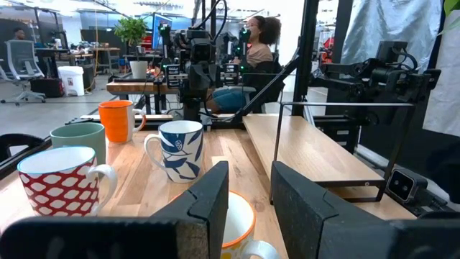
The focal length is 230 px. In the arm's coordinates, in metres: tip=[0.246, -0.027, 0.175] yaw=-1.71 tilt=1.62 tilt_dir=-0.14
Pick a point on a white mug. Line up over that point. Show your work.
White mug: at (240, 245)
Spot straight below the gripper: below the image
Gap right in the image: about -0.002 m
Gap up in the image: about 0.050 m
Image right, in the arm's axes = (cos(yaw), sin(yaw)) = (cos(-1.71), sin(-1.71)) = (-0.139, -0.990)
Image up, in the arm's axes = (-sin(yaw), cos(yaw)) = (0.990, -0.139)
Move = gap right * image right + gap up * image up = -0.002 * (-0.139, -0.990) + 0.050 * (0.990, -0.139) = (0.050, -0.005) m
Target = tip + move = (0.246, -0.027) + (0.050, -0.005) = (0.296, -0.032) m
Distance to move = sqrt(0.050^2 + (-0.005)^2) = 0.050 m
Lined up to begin with (within 0.02 m)? 0.050 >= 0.02, so no
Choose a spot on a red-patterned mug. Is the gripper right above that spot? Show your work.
Red-patterned mug: at (58, 172)
Spot straight below the gripper: below the image
Gap right in the image: about -0.215 m
Gap up in the image: about 0.148 m
Image right, in the arm's axes = (cos(yaw), sin(yaw)) = (cos(-1.71), sin(-1.71)) = (-0.139, -0.990)
Image up, in the arm's axes = (-sin(yaw), cos(yaw)) = (0.990, -0.139)
Move = gap right * image right + gap up * image up = -0.215 * (-0.139, -0.990) + 0.148 * (0.990, -0.139) = (0.176, 0.192) m
Target = tip + move = (0.246, -0.027) + (0.176, 0.192) = (0.422, 0.165) m
Distance to move = sqrt(0.176^2 + 0.192^2) = 0.260 m
Lined up (within 0.02 m)? 0.260 >= 0.02, so no
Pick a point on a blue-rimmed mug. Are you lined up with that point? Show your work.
Blue-rimmed mug: at (180, 136)
Spot straight below the gripper: below the image
Gap right in the image: about -0.102 m
Gap up in the image: about 0.294 m
Image right, in the arm's axes = (cos(yaw), sin(yaw)) = (cos(-1.71), sin(-1.71)) = (-0.139, -0.990)
Image up, in the arm's axes = (-sin(yaw), cos(yaw)) = (0.990, -0.139)
Move = gap right * image right + gap up * image up = -0.102 * (-0.139, -0.990) + 0.294 * (0.990, -0.139) = (0.305, 0.060) m
Target = tip + move = (0.246, -0.027) + (0.305, 0.060) = (0.551, 0.033) m
Distance to move = sqrt(0.305^2 + 0.060^2) = 0.311 m
Lined up (within 0.02 m)? 0.311 >= 0.02, so no
